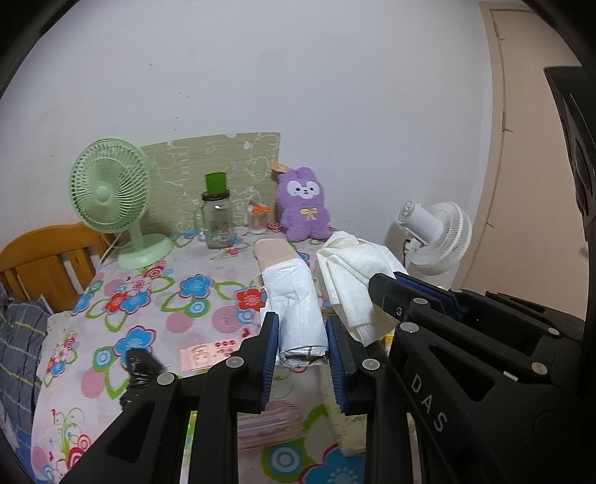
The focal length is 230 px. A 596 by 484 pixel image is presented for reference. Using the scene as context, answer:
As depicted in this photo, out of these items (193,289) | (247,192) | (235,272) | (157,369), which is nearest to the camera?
(157,369)

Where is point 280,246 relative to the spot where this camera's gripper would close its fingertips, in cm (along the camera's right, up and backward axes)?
(-1.3, 4.4, -2.2)

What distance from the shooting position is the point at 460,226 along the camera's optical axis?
1.990 feet

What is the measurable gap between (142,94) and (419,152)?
0.96 metres

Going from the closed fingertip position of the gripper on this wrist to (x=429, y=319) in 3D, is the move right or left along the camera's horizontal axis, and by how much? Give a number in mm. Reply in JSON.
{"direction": "right", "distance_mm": 50}

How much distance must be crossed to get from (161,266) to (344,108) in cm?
68.0

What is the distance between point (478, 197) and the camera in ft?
3.08

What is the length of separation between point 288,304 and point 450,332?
81mm

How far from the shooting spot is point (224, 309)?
37.4 cm

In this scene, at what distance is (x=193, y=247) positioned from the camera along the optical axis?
55.6 cm

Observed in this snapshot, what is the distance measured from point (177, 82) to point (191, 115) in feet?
0.40

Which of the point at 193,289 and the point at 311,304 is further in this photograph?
the point at 193,289

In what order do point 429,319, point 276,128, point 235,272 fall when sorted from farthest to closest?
point 276,128, point 235,272, point 429,319

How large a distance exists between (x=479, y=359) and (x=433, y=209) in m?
0.85

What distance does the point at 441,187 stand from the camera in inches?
33.07

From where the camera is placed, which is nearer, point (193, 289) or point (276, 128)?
point (193, 289)

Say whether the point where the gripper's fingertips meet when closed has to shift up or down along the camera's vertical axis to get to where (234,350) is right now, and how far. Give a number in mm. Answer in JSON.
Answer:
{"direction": "down", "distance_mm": 92}

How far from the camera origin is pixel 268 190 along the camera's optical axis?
0.66 meters

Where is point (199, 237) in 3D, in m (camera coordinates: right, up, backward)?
(-0.289, 0.065, -0.613)

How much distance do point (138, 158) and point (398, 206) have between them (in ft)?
2.83

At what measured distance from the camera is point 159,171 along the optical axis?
20.87 inches

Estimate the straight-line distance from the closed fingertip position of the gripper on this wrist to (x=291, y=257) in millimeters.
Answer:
39

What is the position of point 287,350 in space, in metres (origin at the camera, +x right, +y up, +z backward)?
(-0.006, -0.042, -0.101)

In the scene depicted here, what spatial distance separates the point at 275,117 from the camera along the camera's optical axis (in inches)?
21.91

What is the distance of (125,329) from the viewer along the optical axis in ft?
0.99

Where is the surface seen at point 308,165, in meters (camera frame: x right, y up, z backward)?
(0.026, 0.288, -0.659)

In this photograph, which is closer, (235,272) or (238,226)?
(235,272)
